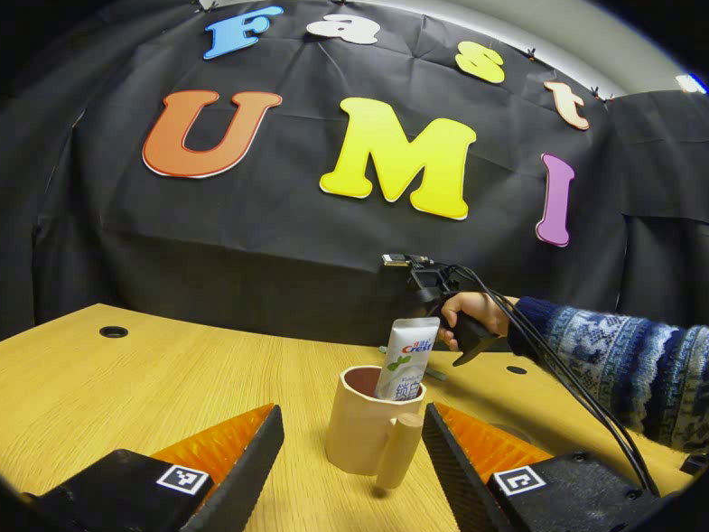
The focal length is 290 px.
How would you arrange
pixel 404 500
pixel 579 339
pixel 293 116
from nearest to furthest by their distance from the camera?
pixel 404 500, pixel 579 339, pixel 293 116

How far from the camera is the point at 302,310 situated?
560 millimetres

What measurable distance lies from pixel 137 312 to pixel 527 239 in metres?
0.933

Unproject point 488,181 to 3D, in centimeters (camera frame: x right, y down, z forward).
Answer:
(31.7, -23.9, 61.7)

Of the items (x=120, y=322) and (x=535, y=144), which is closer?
(x=120, y=322)

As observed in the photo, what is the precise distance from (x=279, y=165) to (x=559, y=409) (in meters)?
0.734

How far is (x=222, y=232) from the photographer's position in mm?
512

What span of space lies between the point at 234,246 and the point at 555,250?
794 millimetres

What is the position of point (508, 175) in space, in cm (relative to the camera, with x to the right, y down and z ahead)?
(38.7, -27.1, 62.9)

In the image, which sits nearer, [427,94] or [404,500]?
[404,500]

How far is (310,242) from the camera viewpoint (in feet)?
1.792

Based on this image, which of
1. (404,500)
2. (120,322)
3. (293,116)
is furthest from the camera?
(293,116)

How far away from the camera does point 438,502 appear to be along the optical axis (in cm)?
14.8

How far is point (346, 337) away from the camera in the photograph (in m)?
0.587

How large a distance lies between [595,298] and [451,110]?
742mm

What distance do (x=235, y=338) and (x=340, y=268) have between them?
0.820 feet

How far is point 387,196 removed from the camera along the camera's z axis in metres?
0.569

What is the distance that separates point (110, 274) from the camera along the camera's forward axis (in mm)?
459

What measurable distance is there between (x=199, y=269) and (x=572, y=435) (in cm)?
72.0

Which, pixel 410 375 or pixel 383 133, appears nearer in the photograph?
pixel 410 375

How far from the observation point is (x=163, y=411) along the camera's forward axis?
204 mm

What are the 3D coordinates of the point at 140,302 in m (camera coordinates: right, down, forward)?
(-0.452, 0.072, 0.484)

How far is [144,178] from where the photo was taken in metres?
0.467
